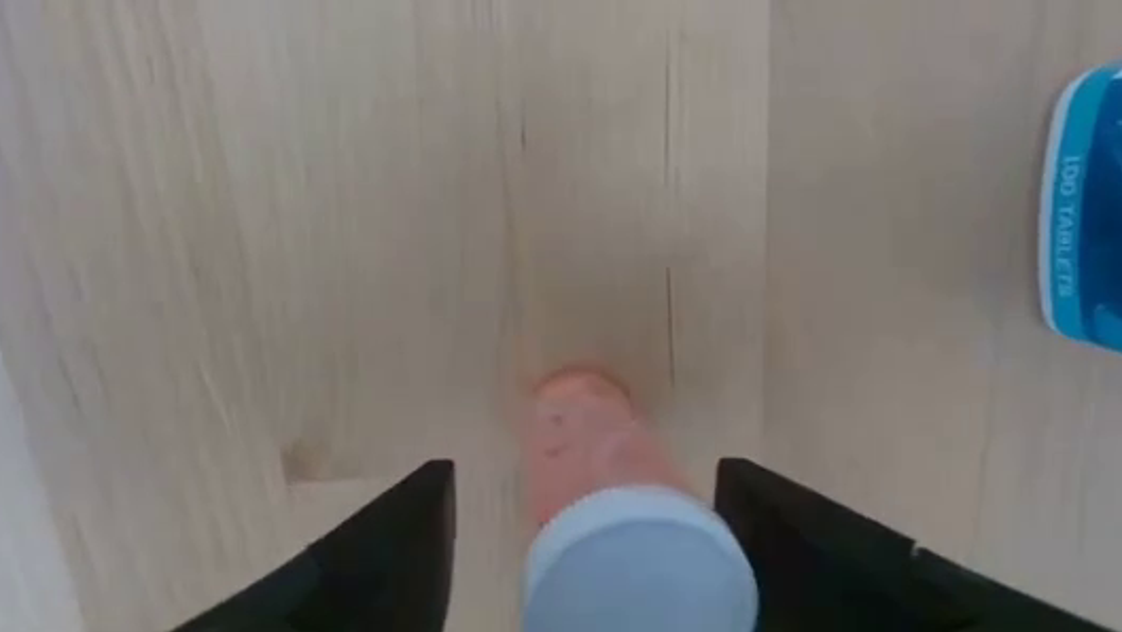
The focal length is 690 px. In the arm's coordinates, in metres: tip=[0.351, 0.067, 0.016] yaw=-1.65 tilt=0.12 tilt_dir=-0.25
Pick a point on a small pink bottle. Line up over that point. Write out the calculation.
Small pink bottle: at (639, 577)
Where the gripper would land: (590, 484)
Offset right in the image: about 0.002 m
Offset up in the image: about 0.003 m
Image right, in the arm's axes = (cos(yaw), sin(yaw)) = (cos(-1.65), sin(-1.65)) = (-0.079, -0.997)
Image up, in the arm's axes = (-sin(yaw), cos(yaw)) = (0.997, -0.079)
Move = offset right * image right + offset up * image up = 0.002 * (-0.079, -0.997) + 0.003 * (0.997, -0.079) = (0.003, -0.002) m
Goal = tip + move = (0.351, 0.067) + (0.003, -0.002) = (0.354, 0.065) m
Length of the move = sqrt(0.003^2 + (-0.002)^2) = 0.004 m
Lined up before the move (within 0.02 m)? 0.004 < 0.02, so yes
